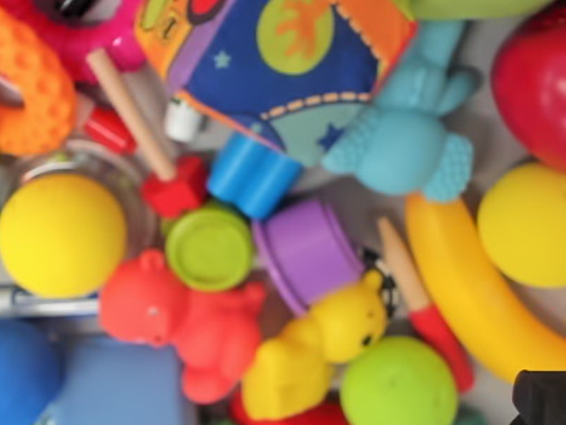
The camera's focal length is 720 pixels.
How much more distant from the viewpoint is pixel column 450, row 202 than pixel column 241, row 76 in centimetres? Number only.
9.6
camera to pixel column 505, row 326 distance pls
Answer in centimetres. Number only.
38.5
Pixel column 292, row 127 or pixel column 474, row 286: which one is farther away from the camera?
pixel column 474, row 286
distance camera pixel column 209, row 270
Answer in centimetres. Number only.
36.4
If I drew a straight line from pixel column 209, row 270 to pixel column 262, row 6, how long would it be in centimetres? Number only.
15.1
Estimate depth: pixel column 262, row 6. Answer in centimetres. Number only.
25.9
